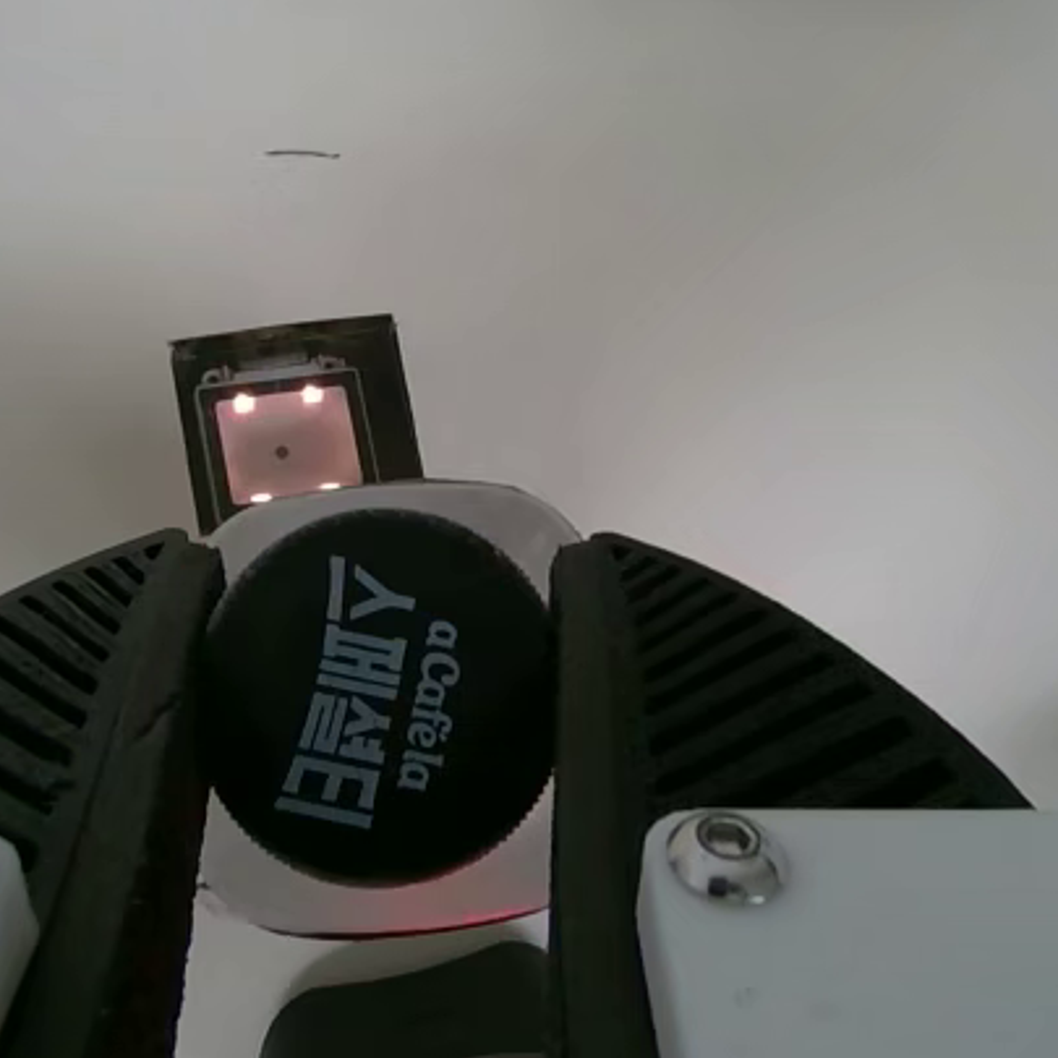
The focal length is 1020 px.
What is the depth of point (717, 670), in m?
0.10
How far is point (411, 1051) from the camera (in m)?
0.26
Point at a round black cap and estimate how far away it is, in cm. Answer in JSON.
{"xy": [380, 745], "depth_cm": 10.5}
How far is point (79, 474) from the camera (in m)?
0.30
